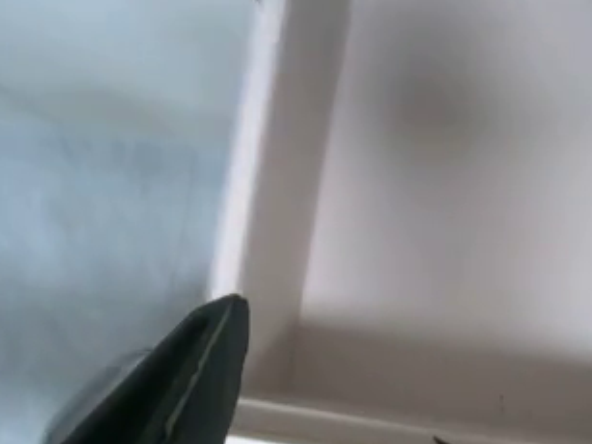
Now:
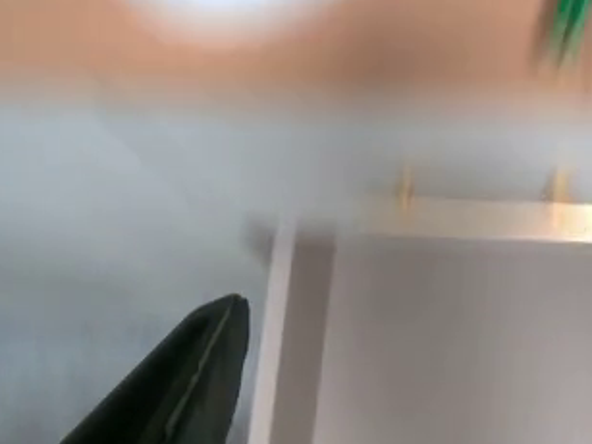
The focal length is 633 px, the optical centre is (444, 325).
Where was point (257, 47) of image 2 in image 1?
out of view
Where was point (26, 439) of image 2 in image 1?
[9, 268]
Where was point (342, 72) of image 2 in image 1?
out of view
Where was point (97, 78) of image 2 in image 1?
out of view
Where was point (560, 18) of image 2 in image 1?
out of view
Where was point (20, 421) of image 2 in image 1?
[2, 249]
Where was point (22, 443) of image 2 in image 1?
[5, 272]
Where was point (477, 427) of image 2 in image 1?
[509, 247]
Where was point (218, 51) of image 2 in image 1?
out of view
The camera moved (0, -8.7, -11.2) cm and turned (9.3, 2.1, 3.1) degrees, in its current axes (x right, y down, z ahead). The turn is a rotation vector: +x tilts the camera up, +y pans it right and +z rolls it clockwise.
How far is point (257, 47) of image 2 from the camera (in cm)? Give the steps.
In image 1: out of view, so can't triangulate
Depth by eye ≈ 27.3 cm
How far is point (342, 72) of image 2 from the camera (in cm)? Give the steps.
In image 1: out of view, so can't triangulate
Depth by eye ≈ 27.0 cm
